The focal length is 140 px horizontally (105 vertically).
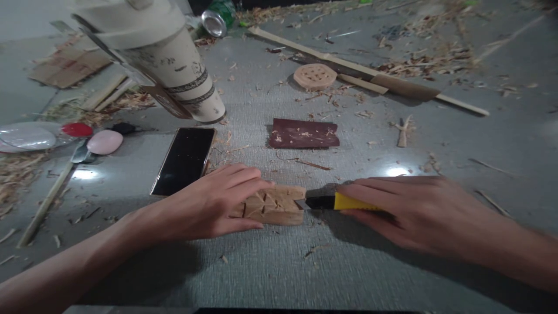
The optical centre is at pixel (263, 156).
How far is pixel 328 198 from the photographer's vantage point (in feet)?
0.598

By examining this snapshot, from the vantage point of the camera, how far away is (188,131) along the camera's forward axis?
0.256 m

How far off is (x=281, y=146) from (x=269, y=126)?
61mm

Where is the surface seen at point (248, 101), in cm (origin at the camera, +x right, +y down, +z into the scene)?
(-3.1, -15.4, 28.9)

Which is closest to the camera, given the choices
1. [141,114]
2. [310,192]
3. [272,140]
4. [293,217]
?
[293,217]

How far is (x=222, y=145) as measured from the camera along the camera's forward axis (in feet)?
0.822

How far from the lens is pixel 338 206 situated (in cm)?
17.0

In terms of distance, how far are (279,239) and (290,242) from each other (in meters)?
0.015

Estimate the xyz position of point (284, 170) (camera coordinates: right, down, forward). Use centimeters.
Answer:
(3.4, 2.9, 22.3)

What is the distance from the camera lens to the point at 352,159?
22.3 centimetres

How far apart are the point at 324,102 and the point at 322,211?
260mm

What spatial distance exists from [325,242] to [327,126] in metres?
0.232

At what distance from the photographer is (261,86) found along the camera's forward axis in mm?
303

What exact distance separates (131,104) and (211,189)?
347mm

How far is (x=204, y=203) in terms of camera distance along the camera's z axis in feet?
0.467

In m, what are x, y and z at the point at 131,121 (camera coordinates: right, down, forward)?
(-0.276, -0.097, 0.288)

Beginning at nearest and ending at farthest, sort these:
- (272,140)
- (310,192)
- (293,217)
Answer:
1. (293,217)
2. (310,192)
3. (272,140)

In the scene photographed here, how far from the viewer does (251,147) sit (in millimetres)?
246

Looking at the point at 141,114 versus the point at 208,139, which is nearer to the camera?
the point at 208,139

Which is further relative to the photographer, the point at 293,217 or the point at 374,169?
the point at 374,169

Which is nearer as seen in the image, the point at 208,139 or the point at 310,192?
the point at 310,192

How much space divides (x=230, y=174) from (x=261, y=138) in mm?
115

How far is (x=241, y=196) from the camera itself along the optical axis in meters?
0.150
